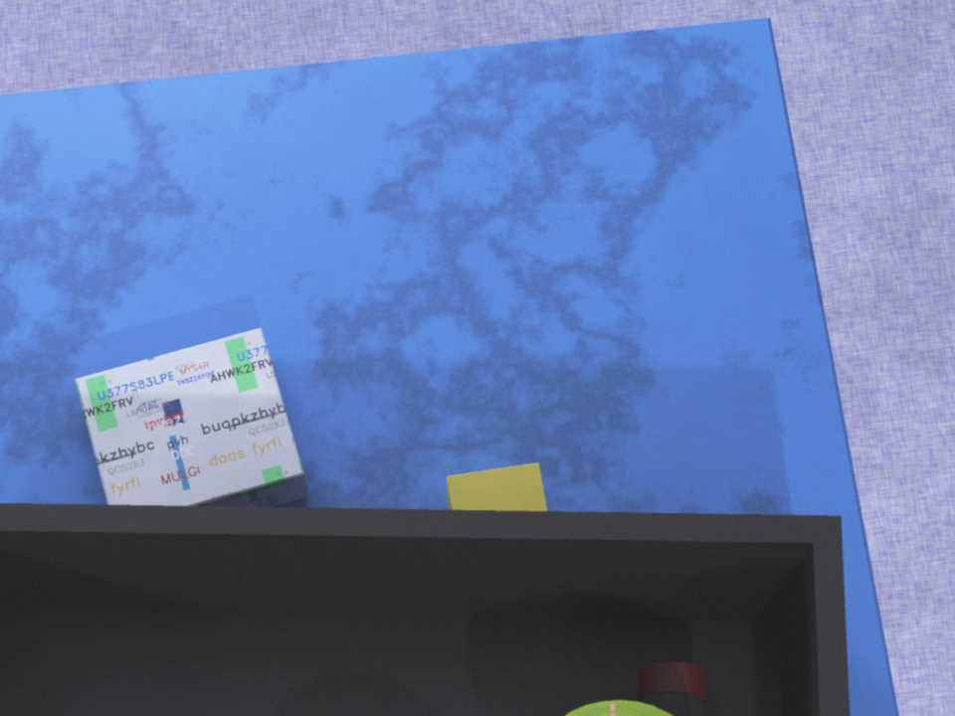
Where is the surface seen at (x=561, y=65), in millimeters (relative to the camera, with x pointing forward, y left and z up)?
(1211, -42, 145)

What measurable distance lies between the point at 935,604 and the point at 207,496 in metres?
0.952

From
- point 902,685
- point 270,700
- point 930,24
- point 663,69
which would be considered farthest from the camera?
point 930,24

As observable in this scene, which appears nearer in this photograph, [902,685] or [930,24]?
[902,685]

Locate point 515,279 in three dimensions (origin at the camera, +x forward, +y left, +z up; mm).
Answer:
(1167, -18, 37)

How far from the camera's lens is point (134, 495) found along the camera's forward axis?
1092mm

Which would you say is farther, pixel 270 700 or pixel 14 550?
pixel 270 700

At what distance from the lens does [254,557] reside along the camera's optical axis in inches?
40.24

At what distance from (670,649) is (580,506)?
0.079 metres

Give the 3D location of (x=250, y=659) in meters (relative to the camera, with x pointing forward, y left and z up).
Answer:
(1.094, 0.102, -0.135)

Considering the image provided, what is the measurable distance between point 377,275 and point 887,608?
856mm

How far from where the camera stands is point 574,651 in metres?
1.095

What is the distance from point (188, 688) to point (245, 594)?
5.4 centimetres

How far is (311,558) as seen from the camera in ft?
3.353

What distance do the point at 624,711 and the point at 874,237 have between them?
1122 millimetres

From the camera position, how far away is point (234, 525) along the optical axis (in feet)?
3.263

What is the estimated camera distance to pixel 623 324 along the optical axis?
3.801ft

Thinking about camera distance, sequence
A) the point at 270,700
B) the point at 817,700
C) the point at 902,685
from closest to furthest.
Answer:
the point at 817,700, the point at 270,700, the point at 902,685

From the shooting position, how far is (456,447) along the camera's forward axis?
113.5 cm

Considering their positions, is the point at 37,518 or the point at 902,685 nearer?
the point at 37,518

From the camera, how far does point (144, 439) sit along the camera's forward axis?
1.102m

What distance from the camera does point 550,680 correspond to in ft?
3.578

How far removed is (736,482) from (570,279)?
127 mm
